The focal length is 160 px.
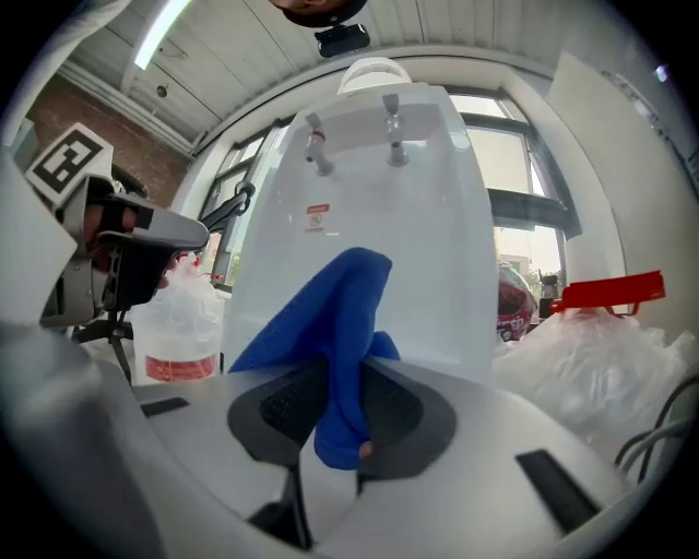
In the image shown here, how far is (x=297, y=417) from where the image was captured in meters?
0.068

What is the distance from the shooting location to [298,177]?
242 millimetres

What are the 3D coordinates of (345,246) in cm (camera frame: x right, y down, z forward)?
(-0.3, -3.4, 18.8)

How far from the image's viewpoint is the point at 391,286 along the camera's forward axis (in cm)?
16.4

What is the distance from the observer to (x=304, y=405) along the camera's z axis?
0.238 ft

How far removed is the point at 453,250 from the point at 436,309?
6.0cm

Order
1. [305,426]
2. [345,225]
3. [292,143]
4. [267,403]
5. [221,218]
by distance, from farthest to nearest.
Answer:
[221,218]
[292,143]
[345,225]
[305,426]
[267,403]

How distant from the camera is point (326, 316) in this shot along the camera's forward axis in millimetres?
99

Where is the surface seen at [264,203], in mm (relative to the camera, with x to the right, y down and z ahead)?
(-122, -106, 216)

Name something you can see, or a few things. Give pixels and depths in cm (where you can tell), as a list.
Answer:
- blue cloth (333, 328): 9.9 cm
- water dispenser (376, 217)

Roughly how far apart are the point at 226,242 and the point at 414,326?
1.705 meters

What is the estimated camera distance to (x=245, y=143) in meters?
1.885

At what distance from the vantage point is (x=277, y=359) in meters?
0.083

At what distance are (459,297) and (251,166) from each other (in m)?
2.104

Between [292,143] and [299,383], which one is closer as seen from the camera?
[299,383]

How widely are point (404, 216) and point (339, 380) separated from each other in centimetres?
16.8

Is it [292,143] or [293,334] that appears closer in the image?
[293,334]

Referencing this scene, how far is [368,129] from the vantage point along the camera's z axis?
204 millimetres
